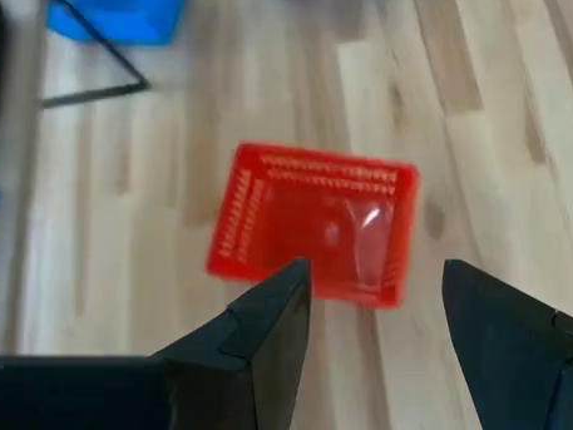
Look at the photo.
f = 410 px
Prompt: how far to strafe and how far to raise or lower to aim at the blue basket at pixel [132, 8]
Response: 23.1 cm left, 10.7 cm up

Prompt: Q: how far are the fingertips from the red basket at pixel [317, 206]?
Response: about 28.0 cm

Prompt: What's the approach distance from the fingertips to the blue basket at pixel [132, 8]?
Response: about 35.7 cm

